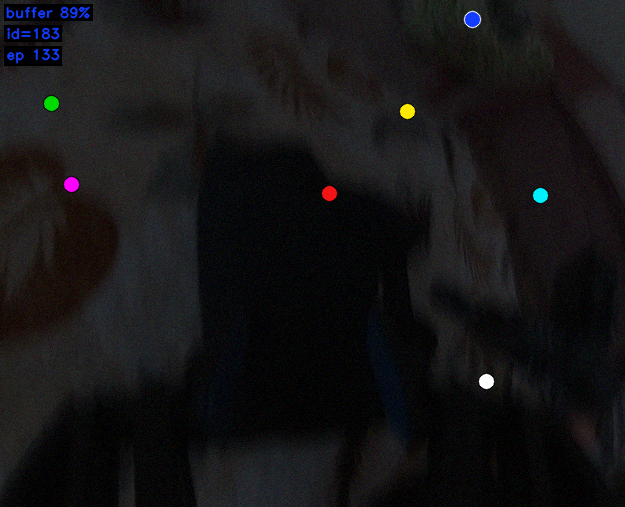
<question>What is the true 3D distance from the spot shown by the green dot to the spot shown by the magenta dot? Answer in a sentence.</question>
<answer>The distance is about 7.2cm.</answer>
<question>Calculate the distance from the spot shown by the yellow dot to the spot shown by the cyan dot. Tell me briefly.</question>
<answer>approx 42.6cm</answer>
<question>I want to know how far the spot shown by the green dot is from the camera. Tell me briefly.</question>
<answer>14.6cm.</answer>
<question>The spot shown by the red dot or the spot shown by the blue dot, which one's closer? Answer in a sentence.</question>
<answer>The spot shown by the red dot is closer to the camera.</answer>
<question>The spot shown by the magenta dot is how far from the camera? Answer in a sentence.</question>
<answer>The camera is 14.6cm from the spot shown by the magenta dot.</answer>
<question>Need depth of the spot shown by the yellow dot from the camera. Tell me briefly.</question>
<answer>Depth: 54.7cm.</answer>
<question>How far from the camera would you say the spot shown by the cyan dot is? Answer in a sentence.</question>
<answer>That's 64.4cm.</answer>
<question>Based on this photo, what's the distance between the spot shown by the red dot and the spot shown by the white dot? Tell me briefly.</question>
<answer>approx 34.8cm</answer>
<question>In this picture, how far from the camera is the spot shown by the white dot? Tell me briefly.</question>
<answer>35.9cm from the camera.</answer>
